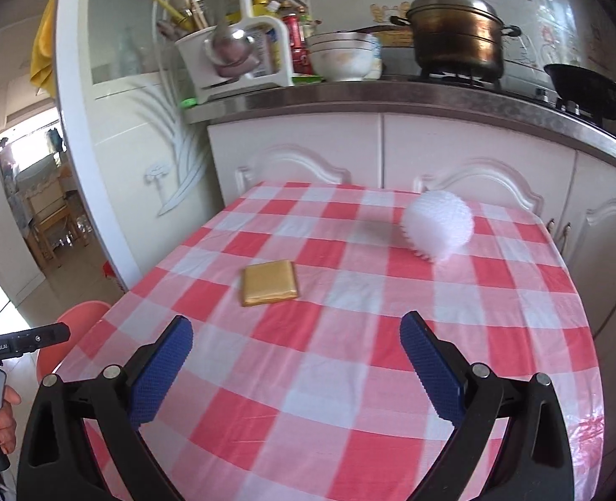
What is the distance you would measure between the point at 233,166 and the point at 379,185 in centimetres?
34.4

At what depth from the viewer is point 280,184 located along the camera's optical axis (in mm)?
534

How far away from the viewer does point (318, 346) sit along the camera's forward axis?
217 millimetres

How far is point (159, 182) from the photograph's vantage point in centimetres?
54.5

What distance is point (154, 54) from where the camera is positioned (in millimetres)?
405

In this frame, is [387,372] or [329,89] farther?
[329,89]

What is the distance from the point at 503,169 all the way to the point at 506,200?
6.2cm

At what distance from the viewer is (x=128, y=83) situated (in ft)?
1.246

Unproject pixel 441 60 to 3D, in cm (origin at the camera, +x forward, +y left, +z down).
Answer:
(41.3, -31.6, -43.0)

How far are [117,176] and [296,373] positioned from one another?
53.5 centimetres

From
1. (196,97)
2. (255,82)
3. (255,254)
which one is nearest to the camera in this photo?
(255,254)

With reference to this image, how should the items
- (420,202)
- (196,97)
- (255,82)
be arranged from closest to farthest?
(420,202)
(255,82)
(196,97)

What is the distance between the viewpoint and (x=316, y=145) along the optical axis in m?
0.478

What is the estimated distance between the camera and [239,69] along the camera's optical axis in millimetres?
404

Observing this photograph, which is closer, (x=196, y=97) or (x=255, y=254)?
(x=255, y=254)

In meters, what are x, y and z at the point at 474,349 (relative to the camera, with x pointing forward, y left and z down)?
(0.186, -0.152, 0.090)

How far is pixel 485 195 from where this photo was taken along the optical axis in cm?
39.5

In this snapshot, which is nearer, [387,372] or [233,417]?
[233,417]

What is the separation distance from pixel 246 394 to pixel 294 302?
108 mm

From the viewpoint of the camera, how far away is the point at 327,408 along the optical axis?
0.169 meters

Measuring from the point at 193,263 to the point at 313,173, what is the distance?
12.05 inches

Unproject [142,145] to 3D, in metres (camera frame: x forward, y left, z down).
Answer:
(0.472, 0.383, -0.242)

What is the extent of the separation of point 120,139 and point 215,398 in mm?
545
